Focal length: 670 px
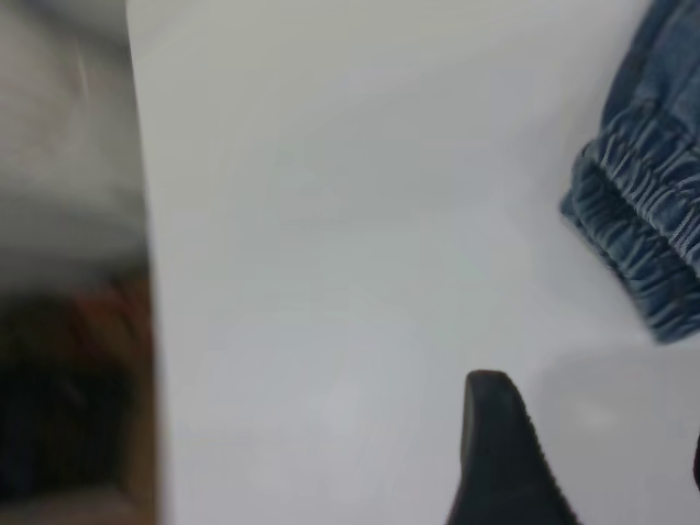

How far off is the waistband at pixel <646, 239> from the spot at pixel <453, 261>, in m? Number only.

0.111

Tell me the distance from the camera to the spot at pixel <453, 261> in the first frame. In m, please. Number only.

0.424

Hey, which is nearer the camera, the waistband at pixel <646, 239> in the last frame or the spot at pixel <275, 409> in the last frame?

waistband at pixel <646, 239> in the last frame

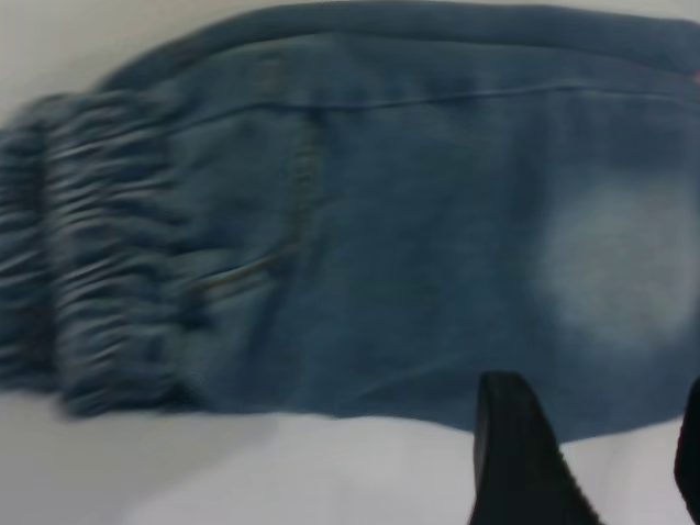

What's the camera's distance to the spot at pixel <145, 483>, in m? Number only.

0.298

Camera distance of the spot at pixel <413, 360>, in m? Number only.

0.343

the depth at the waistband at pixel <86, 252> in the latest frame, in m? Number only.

0.285

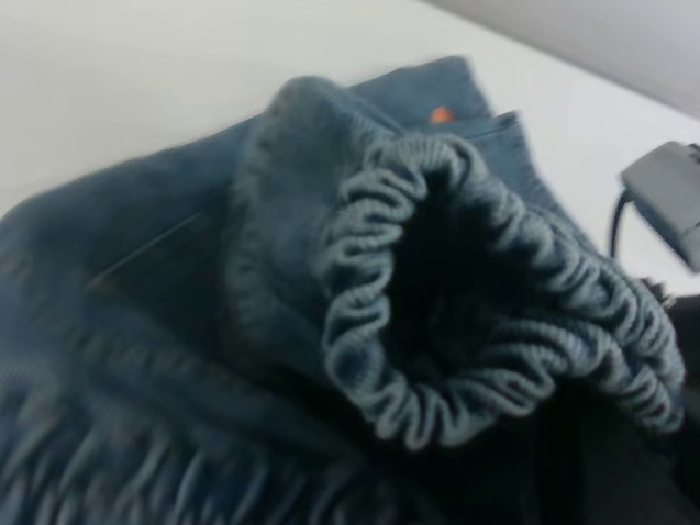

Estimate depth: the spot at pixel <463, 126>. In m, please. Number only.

0.485

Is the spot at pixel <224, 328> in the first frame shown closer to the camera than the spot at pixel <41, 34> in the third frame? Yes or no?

No.

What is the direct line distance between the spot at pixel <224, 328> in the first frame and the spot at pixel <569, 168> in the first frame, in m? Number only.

0.264

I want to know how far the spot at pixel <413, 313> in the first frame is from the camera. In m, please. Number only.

0.431

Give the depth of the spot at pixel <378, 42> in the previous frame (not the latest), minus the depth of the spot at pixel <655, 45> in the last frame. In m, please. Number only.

-0.375

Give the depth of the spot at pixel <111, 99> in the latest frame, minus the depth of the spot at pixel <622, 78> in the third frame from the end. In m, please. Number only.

-0.058

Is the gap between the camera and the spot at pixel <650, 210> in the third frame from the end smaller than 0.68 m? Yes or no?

Yes.

